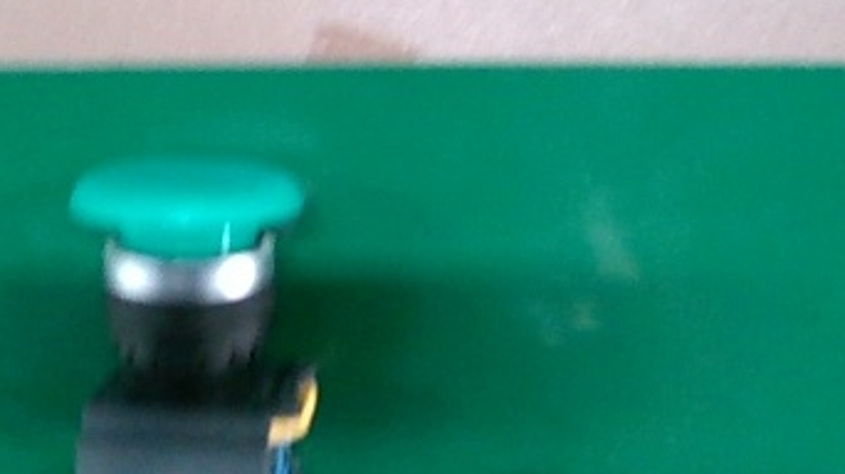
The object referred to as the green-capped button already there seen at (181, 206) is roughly 4.1 cm long.
